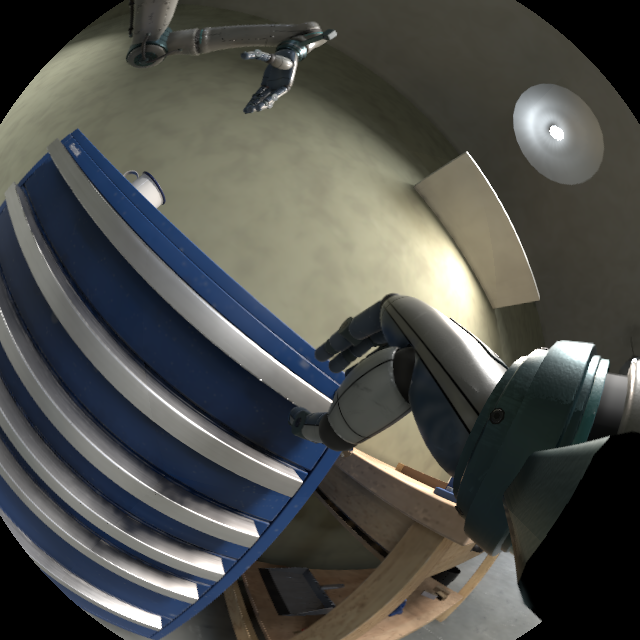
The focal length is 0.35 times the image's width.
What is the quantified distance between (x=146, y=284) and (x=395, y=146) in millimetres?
1757

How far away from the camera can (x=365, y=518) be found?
332 millimetres

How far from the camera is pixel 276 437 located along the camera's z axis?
0.741ft

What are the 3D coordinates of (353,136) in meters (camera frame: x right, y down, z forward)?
(0.203, -1.111, 1.042)

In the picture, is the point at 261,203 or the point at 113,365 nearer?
the point at 113,365

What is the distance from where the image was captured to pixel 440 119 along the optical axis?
5.606 ft

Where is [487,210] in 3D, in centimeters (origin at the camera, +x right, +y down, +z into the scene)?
(101.9, -66.6, 99.5)

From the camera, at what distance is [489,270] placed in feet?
4.273

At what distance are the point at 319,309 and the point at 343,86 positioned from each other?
1945mm

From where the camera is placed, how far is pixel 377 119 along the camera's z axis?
121.9 cm

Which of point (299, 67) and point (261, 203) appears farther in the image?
point (299, 67)

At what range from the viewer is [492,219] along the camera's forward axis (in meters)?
1.014

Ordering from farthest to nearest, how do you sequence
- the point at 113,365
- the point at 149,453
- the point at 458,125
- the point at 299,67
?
the point at 458,125 → the point at 299,67 → the point at 149,453 → the point at 113,365

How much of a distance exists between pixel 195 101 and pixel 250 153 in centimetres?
54.2

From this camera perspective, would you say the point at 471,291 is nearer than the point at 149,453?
No

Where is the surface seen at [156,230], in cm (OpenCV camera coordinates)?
(-18.1, -9.9, 19.1)

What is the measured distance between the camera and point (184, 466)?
17.5 cm

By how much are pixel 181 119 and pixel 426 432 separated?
1292mm

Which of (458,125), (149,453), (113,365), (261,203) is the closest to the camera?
(113,365)

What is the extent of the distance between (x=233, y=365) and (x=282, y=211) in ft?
2.383

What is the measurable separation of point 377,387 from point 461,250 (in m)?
1.696

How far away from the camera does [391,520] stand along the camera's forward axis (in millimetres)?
292

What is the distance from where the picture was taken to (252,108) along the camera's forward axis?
0.880ft
